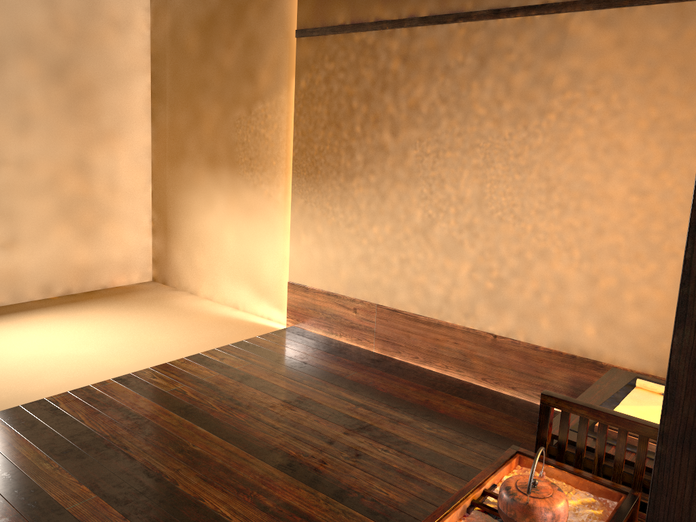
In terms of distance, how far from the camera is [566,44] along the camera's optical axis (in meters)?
2.95

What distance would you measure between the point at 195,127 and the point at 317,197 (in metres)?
1.47

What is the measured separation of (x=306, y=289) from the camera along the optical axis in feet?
13.9

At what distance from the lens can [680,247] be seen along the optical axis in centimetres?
272

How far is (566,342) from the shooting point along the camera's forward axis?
3099mm

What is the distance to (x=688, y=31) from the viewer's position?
2.62 meters

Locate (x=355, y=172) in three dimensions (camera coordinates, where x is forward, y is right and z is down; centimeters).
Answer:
(387, 5, -45)

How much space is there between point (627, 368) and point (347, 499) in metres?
1.54

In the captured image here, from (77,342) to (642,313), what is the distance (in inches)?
131

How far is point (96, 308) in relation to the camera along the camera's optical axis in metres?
4.63

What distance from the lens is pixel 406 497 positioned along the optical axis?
7.59 ft

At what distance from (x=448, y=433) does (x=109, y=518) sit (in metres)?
1.50

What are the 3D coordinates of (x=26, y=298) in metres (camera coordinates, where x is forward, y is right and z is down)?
(4.66, -2.49, 0.43)

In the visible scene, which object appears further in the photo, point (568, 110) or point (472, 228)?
point (472, 228)

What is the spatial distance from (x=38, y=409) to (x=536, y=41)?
304 centimetres

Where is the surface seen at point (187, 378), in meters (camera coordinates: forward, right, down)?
(3.33, -0.88, 0.74)

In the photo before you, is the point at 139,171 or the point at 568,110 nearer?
the point at 568,110

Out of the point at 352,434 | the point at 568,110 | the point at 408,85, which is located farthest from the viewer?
the point at 408,85

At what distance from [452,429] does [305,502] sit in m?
0.92

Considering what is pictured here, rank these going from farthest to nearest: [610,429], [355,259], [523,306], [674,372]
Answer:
[355,259], [523,306], [610,429], [674,372]

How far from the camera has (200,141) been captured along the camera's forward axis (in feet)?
16.0

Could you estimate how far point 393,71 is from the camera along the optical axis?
3.60 metres
